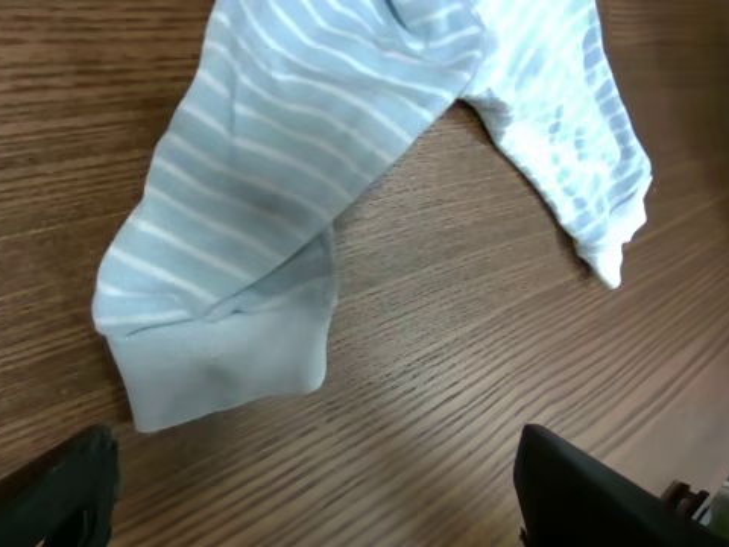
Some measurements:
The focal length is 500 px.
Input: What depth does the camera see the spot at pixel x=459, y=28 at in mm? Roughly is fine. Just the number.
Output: 195
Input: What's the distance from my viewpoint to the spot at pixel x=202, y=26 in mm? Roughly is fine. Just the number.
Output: 146
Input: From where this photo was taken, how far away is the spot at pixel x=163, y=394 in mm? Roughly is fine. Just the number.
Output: 146
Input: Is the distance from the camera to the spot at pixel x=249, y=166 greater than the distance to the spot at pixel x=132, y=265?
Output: yes
